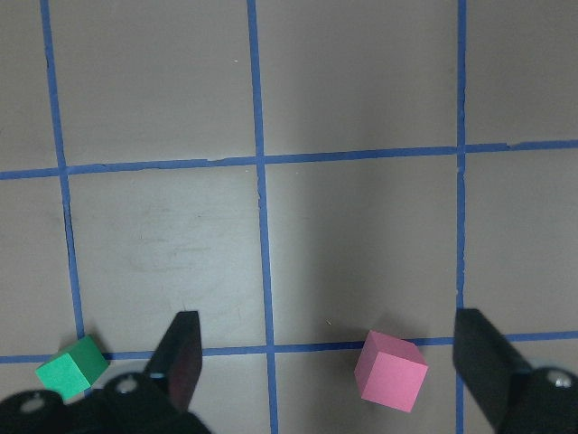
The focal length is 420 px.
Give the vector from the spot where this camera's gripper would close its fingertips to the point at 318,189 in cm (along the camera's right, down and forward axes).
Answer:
(1.5, -7.0, 34.7)

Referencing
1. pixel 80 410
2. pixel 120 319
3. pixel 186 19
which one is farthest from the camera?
pixel 120 319

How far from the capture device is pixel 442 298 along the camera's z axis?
52.3cm

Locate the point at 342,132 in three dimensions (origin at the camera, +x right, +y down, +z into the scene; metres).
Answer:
(0.055, -0.097, 0.497)

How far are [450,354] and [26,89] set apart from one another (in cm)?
60.4

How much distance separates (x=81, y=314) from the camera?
0.53 m

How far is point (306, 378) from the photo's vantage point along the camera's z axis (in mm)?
535

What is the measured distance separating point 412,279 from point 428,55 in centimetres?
26.5

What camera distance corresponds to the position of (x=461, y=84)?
49.0 centimetres

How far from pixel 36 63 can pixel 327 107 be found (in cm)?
34.1

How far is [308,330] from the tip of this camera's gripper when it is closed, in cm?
38.3

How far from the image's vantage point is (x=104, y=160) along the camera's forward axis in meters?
0.50

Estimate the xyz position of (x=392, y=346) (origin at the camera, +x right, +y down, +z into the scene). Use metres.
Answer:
(0.113, 0.154, 0.494)

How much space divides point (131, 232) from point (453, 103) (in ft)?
1.36

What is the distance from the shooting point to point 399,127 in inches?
19.55

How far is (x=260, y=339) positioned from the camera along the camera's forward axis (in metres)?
0.53

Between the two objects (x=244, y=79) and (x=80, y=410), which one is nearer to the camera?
(x=80, y=410)

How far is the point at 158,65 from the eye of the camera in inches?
19.22

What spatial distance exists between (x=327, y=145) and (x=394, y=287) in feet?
0.63

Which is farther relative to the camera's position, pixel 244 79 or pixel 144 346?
pixel 144 346

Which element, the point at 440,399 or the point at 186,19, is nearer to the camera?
the point at 186,19

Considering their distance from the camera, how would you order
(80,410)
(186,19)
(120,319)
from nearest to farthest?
(80,410) < (186,19) < (120,319)

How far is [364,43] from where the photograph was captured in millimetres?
485

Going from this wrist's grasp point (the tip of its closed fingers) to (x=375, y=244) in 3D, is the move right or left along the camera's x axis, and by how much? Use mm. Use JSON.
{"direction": "right", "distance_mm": 85}

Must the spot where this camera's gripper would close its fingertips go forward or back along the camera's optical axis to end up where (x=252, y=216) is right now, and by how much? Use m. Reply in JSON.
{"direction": "forward", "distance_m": 0.351}

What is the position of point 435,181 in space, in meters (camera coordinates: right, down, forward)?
(0.167, -0.041, 0.505)

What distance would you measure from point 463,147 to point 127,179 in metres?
0.40
